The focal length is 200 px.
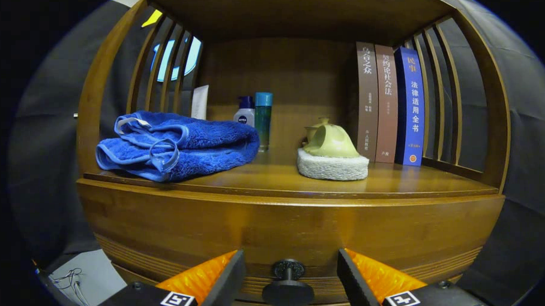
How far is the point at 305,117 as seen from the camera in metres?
0.483

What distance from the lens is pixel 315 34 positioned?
43.5 cm

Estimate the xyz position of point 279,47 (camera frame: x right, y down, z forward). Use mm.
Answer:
(9, -338, 472)

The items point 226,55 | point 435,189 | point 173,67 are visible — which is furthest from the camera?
point 226,55

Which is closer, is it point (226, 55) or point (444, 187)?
point (444, 187)

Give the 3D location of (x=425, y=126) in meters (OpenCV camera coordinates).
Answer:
(0.296, -0.074, 0.300)

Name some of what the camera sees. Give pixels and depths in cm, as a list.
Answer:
- cabinet [266,179]: 17.3 cm

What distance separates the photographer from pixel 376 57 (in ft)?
0.976

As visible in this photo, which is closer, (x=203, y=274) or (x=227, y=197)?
(x=203, y=274)

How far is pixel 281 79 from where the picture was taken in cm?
48.0

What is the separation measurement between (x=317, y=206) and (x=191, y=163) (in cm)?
11.5

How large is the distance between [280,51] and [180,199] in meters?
0.503

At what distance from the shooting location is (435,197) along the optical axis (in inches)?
4.86

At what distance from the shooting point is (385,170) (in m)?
0.231

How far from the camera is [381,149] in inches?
12.30

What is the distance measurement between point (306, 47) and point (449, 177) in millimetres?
489

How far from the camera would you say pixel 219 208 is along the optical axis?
128 mm

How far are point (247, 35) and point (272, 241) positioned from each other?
22.35 inches
